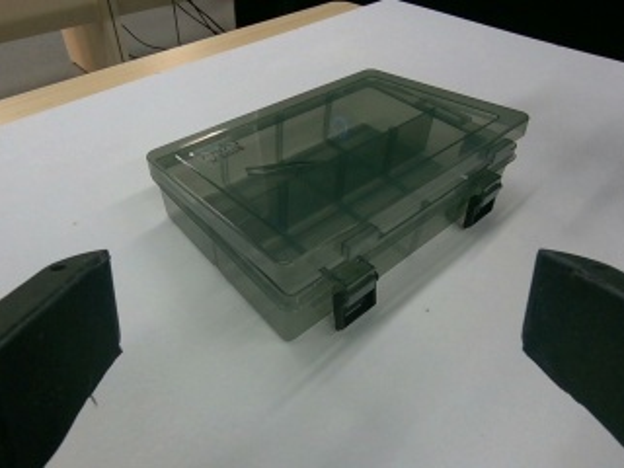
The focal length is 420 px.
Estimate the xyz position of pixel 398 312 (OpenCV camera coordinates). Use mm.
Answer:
(46, 42, 230)

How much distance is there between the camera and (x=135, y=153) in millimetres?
347

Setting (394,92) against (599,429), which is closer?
(599,429)

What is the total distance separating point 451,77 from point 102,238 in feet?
1.150

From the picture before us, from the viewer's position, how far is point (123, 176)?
0.325 meters

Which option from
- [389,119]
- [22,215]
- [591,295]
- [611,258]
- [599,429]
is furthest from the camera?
[389,119]

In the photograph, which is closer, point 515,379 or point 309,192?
point 515,379

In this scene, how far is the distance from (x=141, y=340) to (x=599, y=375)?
206 mm

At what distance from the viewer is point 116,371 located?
20.8cm

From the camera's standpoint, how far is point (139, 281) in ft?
0.819

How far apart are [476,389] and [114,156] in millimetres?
314

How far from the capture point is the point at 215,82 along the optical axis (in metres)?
0.433

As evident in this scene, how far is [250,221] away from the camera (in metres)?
0.233

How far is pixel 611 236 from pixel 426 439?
17.7 cm

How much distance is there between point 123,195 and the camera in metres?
0.307

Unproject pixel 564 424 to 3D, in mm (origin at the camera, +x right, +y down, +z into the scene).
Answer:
(108, 82, 187)

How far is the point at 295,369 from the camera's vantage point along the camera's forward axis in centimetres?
20.8

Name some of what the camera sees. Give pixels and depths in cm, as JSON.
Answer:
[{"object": "box", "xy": [332, 184], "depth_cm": 27.8}]
